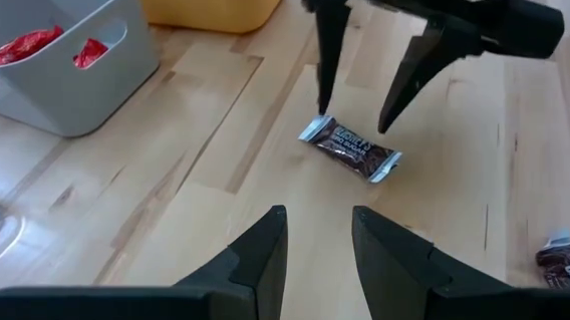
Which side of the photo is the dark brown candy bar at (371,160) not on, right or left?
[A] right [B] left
B

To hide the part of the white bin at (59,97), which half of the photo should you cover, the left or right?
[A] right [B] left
B

